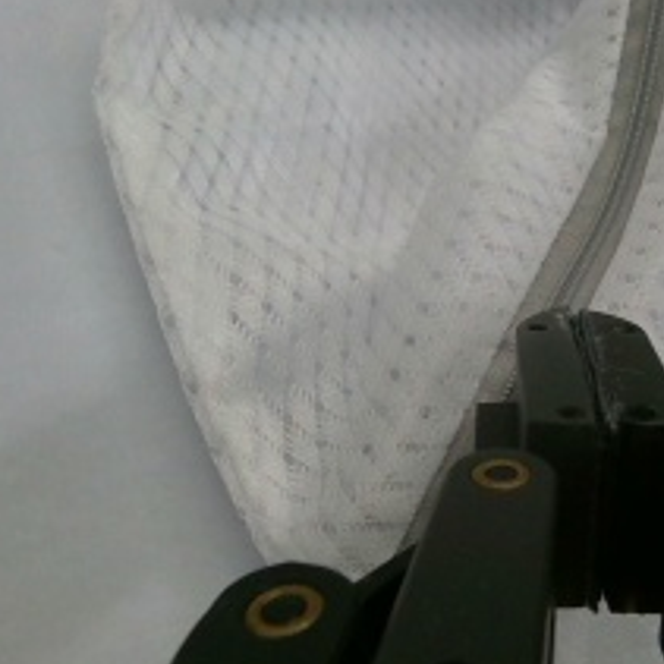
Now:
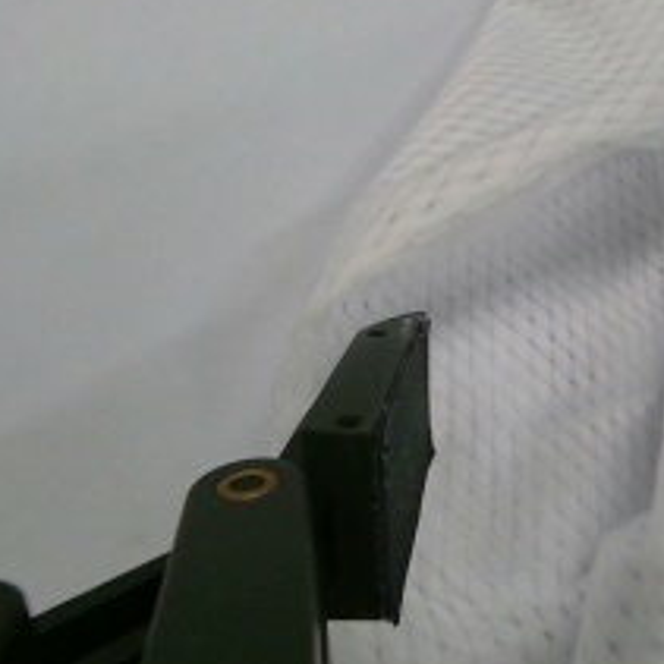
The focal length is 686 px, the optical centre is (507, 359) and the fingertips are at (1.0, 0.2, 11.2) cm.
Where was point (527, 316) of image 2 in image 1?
[401, 40]
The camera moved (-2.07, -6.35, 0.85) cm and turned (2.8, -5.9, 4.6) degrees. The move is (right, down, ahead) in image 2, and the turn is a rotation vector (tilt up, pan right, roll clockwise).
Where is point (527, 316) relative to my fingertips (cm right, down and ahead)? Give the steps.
Same point in image 1: (401, 40)
Lens distortion: small
With the camera's turn undone = (401, 40) rotated by (-2.8, 5.9, -4.6) degrees = (451, 90)
Disparity in y = 90 - 316 = -226 px
Pixels from centre = 90 - 359 = -269 px
Depth = (focal length * move down - pixels from centre * move ahead) / disparity = (686 * (-6.35) - (-269) * 0.85) / (-226) = (-4356.1 - (-228.65)) / (-226) = -4127.45 / (-226) = 18.3 cm
Right of the camera = (x - centre x) * depth / focal length = (527 - 507) * 18.3 / 686 = 0.5 cm
Down from the camera = (y - centre y) * depth / focal length = (316 - 359) * 18.3 / 686 = -1.1 cm
Offset = (right, down, depth) - fingertips = (0.5, -1.1, 18.3) - (1.0, 0.2, 11.2) = (-0.5, -1.3, 7.1) cm
Between the fingers? no
